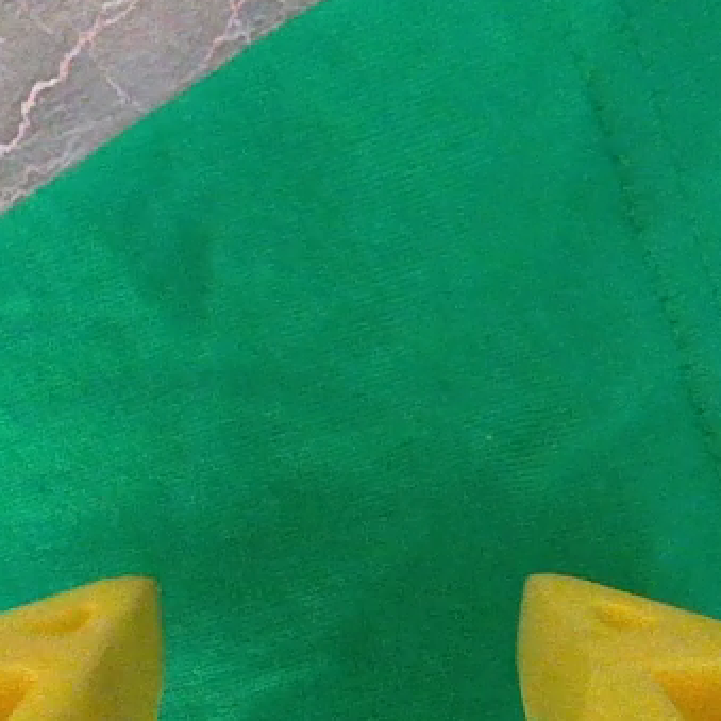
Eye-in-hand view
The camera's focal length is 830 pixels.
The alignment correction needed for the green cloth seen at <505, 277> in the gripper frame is 0.020 m right and 0.031 m up.
